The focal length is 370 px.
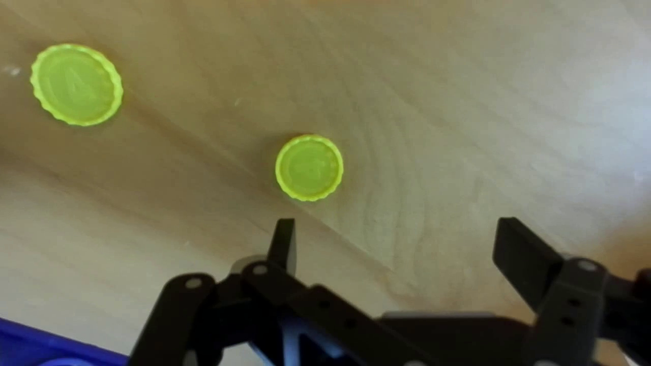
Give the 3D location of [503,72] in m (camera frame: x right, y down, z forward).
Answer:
(0.082, -0.053, 0.175)

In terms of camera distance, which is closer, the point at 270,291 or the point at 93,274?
the point at 270,291

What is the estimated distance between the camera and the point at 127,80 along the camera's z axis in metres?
0.156

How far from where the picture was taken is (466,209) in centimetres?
20.0

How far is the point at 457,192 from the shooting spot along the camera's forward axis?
0.195 meters

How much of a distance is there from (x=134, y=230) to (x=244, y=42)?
10.3 centimetres

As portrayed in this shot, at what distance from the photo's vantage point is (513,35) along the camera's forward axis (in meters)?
0.170

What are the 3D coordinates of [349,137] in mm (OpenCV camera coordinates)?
(10, -23, 177)

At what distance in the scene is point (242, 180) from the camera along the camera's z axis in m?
0.178

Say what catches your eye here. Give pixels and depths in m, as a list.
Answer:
- table [432,168]: 0.189 m

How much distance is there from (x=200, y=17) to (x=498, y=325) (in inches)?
5.95

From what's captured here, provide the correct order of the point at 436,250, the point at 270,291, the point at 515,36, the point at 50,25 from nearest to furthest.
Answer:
the point at 270,291 → the point at 50,25 → the point at 515,36 → the point at 436,250

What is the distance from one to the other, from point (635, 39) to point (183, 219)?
0.233 m

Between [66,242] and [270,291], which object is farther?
[66,242]

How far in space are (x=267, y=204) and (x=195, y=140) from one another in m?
0.045

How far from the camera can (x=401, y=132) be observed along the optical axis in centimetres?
18.0

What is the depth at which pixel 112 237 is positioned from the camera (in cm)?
18.0

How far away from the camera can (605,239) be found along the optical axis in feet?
0.718
